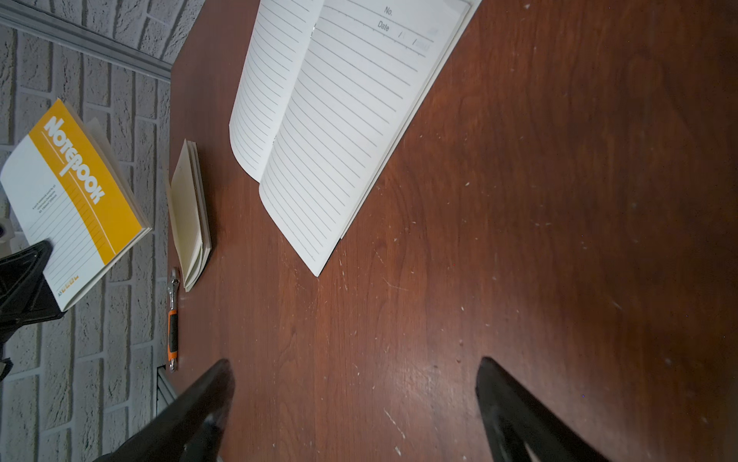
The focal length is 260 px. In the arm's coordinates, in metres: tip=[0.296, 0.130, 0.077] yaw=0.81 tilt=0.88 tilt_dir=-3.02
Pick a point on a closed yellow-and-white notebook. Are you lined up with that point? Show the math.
Closed yellow-and-white notebook: at (76, 195)
Spot straight below the gripper: (443, 329)
Error right in the picture ≈ -0.376 m
Error up in the picture ≈ 0.092 m
Picture right, in the arm's axes = (cos(yaw), sin(yaw)) = (cos(0.81), sin(0.81)) = (0.689, 0.724)
Picture up, in the arm's axes = (-sin(yaw), cos(yaw)) = (-0.724, 0.689)
Move = error right * picture right + error up * picture up = -0.376 * (0.689, 0.724) + 0.092 * (-0.724, 0.689) = (-0.326, -0.209) m
New position = tip + move = (0.296, 0.130) + (-0.326, -0.209) = (-0.030, -0.079) m
Length of the move = sqrt((-0.326)^2 + (-0.209)^2) = 0.387 m
Lined up (within 0.02 m)? 0.387 >= 0.02, so no
